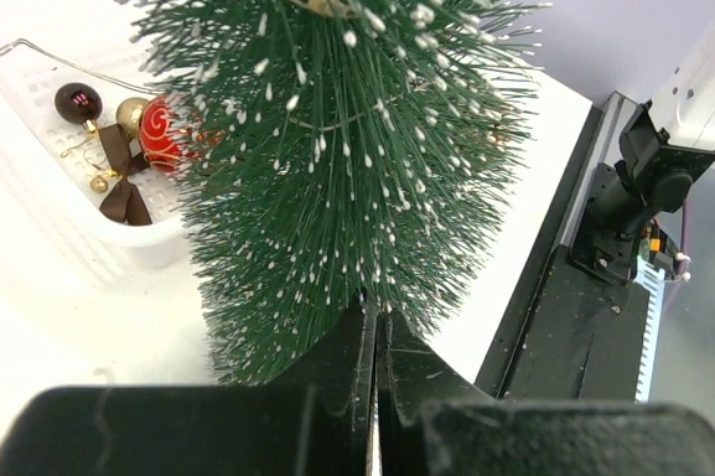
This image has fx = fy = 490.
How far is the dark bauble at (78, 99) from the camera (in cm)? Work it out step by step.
Real size ~ 3.6 cm
Edge pixels: (78, 83), (78, 124)
Apparent size = 124 - 83 = 41 px
Depth = focal length * real size / apparent size = 490 * 3.6 / 41 = 43.0 cm
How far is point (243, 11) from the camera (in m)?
0.105
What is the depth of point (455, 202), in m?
0.144
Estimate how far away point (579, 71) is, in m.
0.779
